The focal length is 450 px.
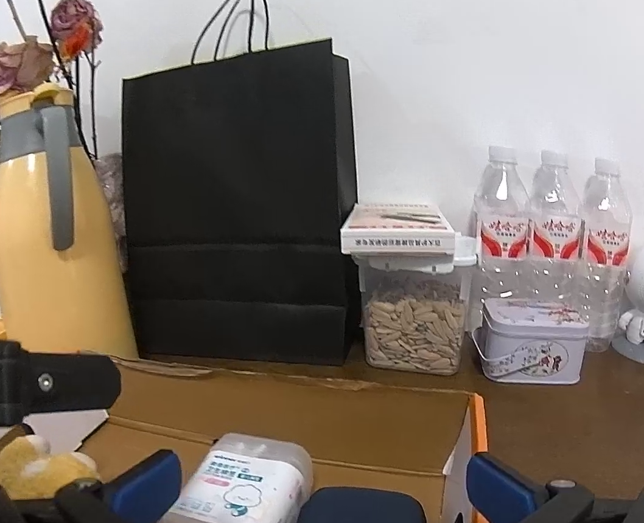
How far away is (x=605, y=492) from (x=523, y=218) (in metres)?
0.298

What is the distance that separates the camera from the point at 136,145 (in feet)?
1.540

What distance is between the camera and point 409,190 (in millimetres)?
526

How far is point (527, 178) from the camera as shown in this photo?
1.578 ft

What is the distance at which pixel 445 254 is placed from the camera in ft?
1.257

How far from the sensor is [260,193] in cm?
44.6

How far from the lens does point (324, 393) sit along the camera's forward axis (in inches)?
11.33

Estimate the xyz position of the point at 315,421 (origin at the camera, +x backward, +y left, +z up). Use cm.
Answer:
(-29.5, 0.4, -10.8)

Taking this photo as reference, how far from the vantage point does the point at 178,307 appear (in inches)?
19.43

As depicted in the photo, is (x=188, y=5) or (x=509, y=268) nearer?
(x=509, y=268)

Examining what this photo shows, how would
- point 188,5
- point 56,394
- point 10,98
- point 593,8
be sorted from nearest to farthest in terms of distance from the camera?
point 56,394
point 10,98
point 593,8
point 188,5

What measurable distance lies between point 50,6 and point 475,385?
810 millimetres

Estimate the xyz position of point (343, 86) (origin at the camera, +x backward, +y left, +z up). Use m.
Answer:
(-0.441, -0.021, 0.181)

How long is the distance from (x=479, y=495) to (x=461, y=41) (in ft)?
1.637

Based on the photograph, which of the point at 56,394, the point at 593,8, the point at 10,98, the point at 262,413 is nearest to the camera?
the point at 56,394

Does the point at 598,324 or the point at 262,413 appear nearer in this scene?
the point at 262,413

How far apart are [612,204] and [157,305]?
0.531 m

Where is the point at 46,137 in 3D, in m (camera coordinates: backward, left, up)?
(-0.312, 0.221, 0.112)

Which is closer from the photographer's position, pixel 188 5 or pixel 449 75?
pixel 449 75

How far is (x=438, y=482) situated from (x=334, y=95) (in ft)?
1.090

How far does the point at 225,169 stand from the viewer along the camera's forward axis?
1.482 feet

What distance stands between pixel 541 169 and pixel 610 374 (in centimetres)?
24.0

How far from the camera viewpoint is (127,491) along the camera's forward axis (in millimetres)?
90
